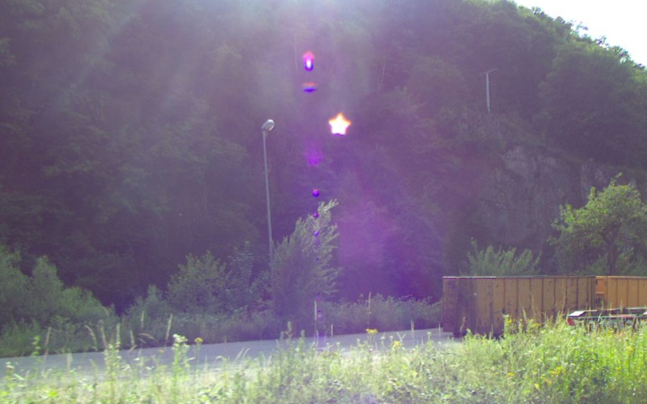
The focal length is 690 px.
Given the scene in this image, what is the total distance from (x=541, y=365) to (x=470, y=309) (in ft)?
64.9

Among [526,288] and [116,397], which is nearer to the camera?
[116,397]

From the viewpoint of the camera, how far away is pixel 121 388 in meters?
13.4

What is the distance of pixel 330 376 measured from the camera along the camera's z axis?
765 centimetres

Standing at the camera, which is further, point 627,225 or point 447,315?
point 627,225

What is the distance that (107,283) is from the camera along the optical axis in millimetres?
70869

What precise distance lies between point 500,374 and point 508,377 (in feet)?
0.99

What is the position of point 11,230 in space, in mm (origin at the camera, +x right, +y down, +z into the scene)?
(-33463, 3043, 73858)

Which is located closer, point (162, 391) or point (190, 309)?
point (162, 391)

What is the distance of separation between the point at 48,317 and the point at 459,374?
91.2 ft

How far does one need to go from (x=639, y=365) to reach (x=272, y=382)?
23.5 ft

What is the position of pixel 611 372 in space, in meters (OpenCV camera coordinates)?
(2.85, 1.63, 6.77)

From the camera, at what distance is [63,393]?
42.4ft

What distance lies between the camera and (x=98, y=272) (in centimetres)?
7411

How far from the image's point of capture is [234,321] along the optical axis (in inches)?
1094

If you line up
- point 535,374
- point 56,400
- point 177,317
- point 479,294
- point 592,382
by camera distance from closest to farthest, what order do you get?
point 535,374 → point 592,382 → point 56,400 → point 479,294 → point 177,317

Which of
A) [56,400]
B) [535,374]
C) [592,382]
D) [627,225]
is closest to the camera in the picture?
[535,374]

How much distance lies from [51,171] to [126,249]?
15383 millimetres

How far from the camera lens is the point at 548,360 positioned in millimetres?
6484

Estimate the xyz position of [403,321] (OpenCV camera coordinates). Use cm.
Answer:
(349, 507, 3007)

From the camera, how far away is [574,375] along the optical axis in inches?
242

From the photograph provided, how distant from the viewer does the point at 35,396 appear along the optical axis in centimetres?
1249

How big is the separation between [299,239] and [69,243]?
60.0m
